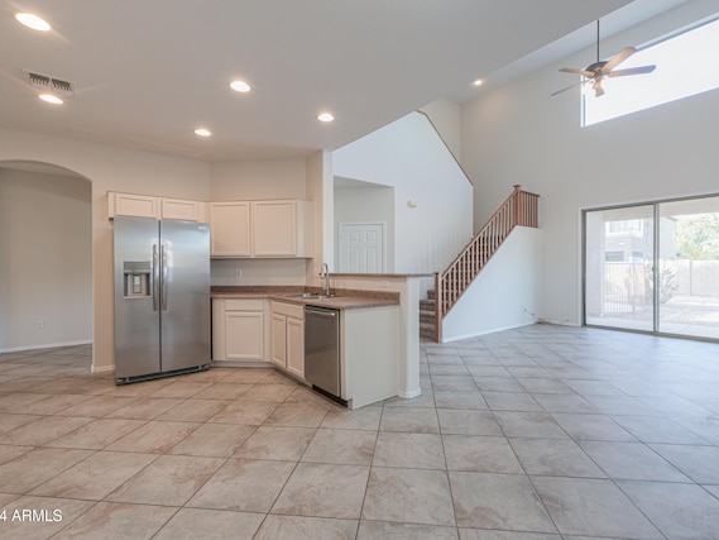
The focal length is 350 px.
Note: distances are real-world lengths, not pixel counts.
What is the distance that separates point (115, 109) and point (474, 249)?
17.6 feet

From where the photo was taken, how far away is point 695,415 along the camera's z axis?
270 centimetres

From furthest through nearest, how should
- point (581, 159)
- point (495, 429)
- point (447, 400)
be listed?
1. point (581, 159)
2. point (447, 400)
3. point (495, 429)

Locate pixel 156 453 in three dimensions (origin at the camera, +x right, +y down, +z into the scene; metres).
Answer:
(-1.35, 1.22, 2.40)

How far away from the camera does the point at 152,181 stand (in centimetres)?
459

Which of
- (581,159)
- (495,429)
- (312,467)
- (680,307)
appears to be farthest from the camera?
(581,159)

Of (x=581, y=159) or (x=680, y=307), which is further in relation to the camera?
(x=581, y=159)

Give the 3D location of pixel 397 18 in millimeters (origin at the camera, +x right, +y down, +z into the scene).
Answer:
(232, -1505, 2068)

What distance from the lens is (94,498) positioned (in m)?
1.94

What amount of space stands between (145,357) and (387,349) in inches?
105

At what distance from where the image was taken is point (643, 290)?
607 cm

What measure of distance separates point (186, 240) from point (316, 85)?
2363mm

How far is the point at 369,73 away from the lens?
2710 millimetres

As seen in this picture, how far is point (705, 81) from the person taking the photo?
5.29m

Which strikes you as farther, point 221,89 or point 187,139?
point 187,139

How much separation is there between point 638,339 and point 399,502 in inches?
228

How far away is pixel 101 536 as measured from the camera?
65.7 inches

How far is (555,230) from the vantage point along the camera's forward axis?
284 inches

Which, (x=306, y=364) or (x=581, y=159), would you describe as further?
(x=581, y=159)

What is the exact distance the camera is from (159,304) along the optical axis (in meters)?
3.97

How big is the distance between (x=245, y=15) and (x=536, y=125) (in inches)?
294

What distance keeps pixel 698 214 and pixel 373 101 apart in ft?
19.4

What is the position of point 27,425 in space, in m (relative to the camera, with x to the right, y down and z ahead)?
(-2.58, 1.21, 2.85)
